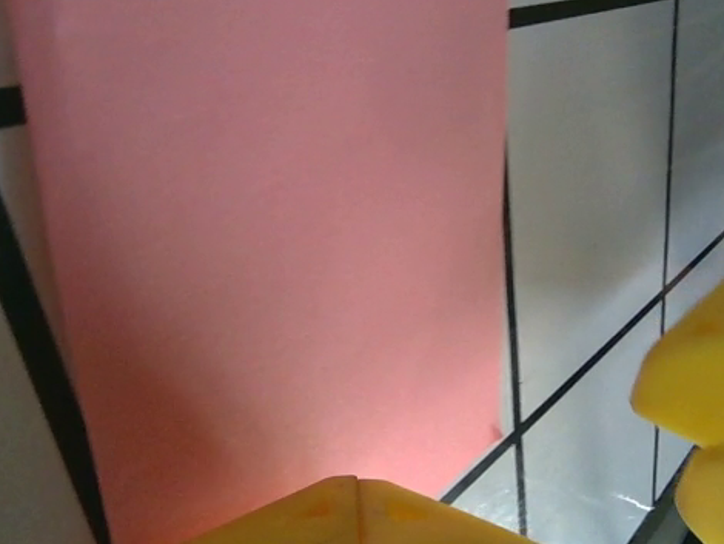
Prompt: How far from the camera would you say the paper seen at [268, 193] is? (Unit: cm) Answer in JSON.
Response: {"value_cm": 9.1}

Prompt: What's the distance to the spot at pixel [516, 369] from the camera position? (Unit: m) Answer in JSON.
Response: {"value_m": 0.154}

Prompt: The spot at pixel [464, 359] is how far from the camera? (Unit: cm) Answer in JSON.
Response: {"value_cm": 13.6}

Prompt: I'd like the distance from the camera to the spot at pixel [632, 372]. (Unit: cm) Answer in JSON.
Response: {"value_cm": 21.4}

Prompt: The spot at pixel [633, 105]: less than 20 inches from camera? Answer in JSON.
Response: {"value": true}

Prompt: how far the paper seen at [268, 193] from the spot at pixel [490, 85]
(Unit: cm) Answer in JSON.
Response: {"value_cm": 6.0}

